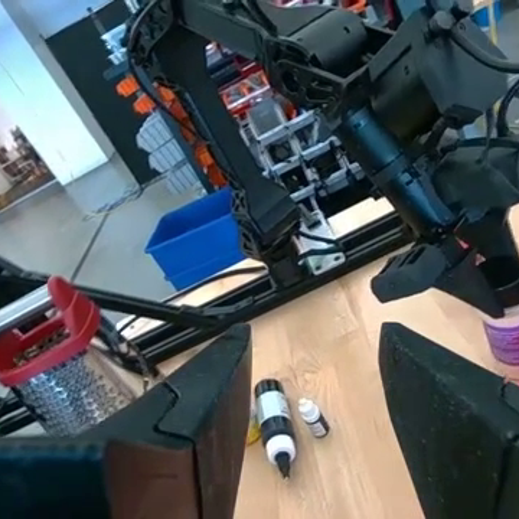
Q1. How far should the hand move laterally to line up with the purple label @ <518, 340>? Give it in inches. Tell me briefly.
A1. 8.0 in to the right.

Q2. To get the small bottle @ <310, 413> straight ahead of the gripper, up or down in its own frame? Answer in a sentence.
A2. You'd move down.

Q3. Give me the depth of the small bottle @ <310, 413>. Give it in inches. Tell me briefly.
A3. Looks like 18.1 in.

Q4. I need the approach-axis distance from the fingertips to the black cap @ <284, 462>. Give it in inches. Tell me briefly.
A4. 10.0 in forward.

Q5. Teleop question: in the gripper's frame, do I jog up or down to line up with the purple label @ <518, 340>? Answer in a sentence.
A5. Go down.

